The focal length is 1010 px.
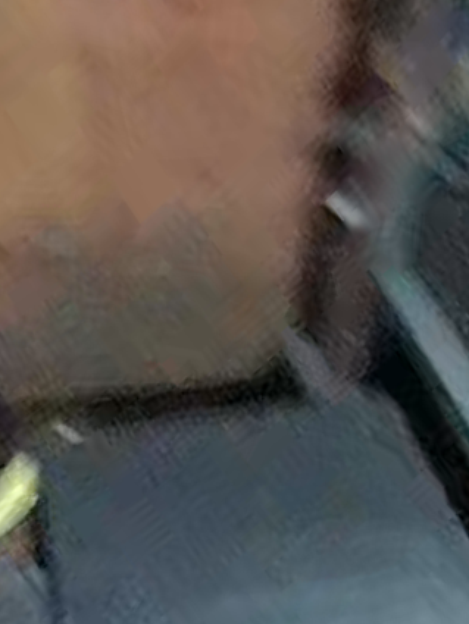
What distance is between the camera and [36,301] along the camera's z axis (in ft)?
3.91

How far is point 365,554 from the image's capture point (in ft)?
2.47

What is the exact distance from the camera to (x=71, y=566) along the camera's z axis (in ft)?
2.42

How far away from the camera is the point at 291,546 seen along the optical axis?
0.77 m

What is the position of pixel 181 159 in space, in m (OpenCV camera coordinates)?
(-0.059, -0.166, 1.132)

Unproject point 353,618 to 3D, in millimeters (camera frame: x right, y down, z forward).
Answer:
(84, 217, 699)

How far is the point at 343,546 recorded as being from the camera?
76.1 cm

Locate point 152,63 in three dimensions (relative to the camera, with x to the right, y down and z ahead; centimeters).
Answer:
(-8.2, -24.4, 103.1)

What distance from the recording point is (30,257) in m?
1.16

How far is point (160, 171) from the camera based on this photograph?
1.13 meters

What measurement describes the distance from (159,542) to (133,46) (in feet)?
1.63

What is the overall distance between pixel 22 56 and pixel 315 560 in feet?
1.81

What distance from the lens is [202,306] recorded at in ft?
4.15

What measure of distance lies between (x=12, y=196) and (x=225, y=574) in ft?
1.77

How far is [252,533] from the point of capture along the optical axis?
78.0cm

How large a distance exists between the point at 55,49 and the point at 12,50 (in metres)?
0.04
